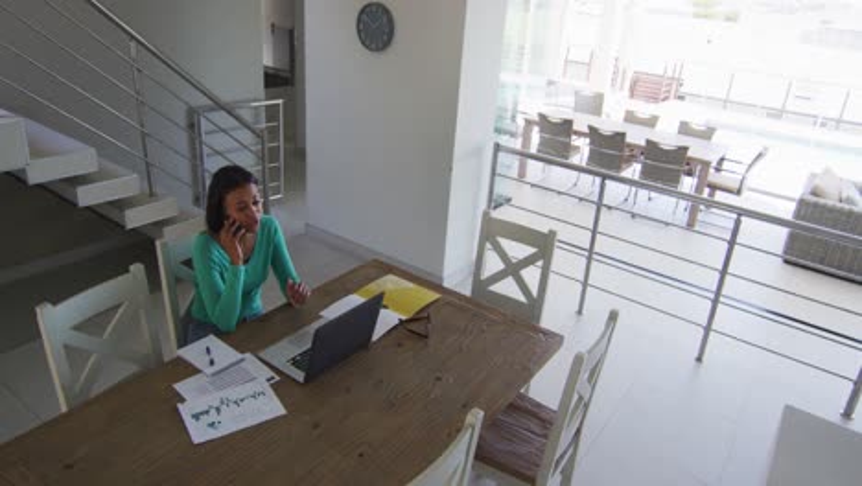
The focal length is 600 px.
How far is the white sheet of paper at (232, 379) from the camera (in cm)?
177.2
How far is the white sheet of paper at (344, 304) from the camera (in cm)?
221.5
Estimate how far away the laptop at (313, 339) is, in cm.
184.1
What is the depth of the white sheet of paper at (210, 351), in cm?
186.5
